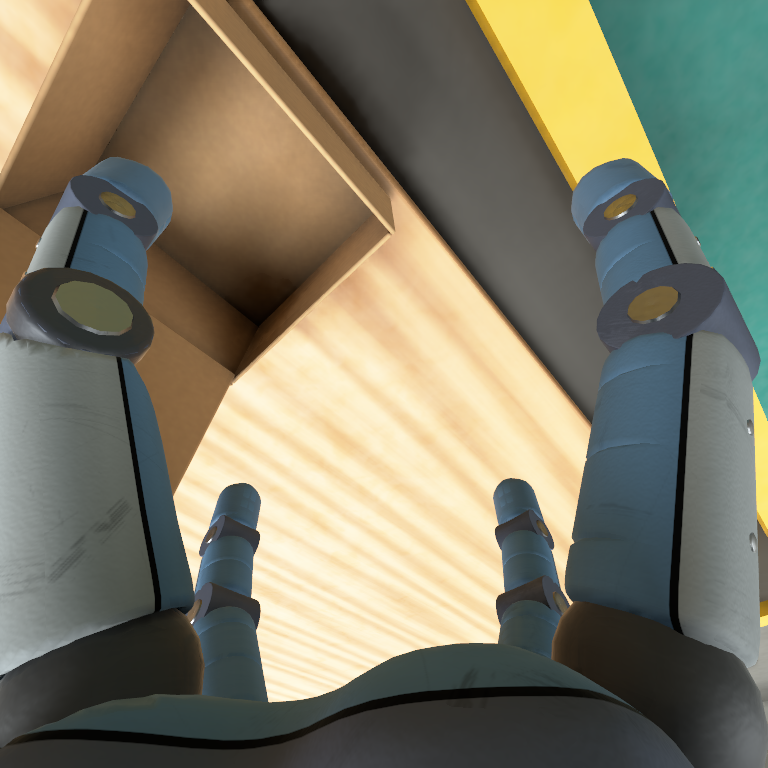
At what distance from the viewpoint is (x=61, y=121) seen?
0.205 metres

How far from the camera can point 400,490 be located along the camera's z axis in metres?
0.493

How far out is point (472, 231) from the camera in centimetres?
33.2

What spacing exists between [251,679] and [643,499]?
9.8cm

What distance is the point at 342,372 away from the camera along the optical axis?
38.4 cm

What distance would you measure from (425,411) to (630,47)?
1.018m

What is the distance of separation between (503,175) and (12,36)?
1.084ft

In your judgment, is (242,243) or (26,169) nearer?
(26,169)

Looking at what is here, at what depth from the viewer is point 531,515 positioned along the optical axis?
0.152 m

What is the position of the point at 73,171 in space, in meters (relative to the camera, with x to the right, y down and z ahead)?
(-0.202, -0.138, 0.253)

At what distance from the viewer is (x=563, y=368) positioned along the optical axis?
0.418 metres

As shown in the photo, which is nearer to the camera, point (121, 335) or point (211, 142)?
point (121, 335)

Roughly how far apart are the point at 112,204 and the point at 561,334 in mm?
393

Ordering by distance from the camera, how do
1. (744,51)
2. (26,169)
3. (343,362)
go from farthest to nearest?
(744,51) → (343,362) → (26,169)

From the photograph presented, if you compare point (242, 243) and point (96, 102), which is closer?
point (96, 102)

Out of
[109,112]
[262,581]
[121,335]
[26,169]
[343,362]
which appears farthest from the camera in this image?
[262,581]

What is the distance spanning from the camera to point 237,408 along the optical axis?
1.342ft

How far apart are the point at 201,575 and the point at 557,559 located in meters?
0.605

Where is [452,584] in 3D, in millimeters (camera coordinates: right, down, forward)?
(112, 328, 636)

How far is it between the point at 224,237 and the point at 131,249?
25.5 centimetres

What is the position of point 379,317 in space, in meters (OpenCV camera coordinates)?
(-0.004, -0.060, 0.350)

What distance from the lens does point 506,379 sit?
0.393m

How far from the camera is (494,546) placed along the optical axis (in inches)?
22.52
